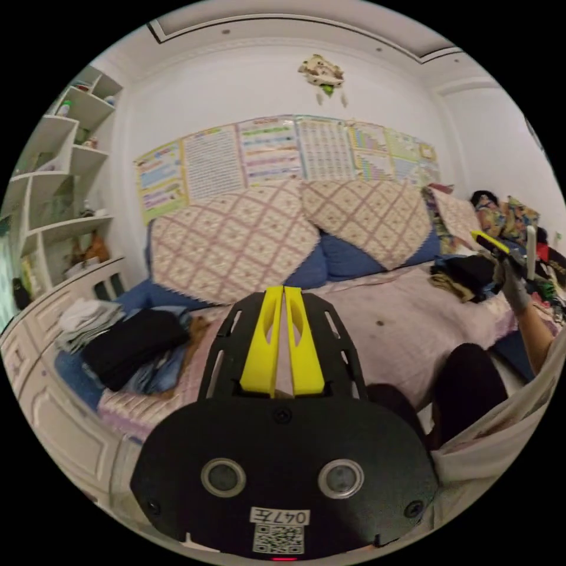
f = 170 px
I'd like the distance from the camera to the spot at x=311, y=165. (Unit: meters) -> ~1.606 m
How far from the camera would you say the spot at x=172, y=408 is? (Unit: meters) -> ~0.488 m
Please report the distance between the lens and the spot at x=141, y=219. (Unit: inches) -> ~60.1 in
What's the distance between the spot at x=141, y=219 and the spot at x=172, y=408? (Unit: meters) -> ~2.174 m
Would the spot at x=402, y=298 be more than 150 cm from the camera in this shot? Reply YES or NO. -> NO
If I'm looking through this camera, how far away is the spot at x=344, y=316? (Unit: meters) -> ~0.910 m
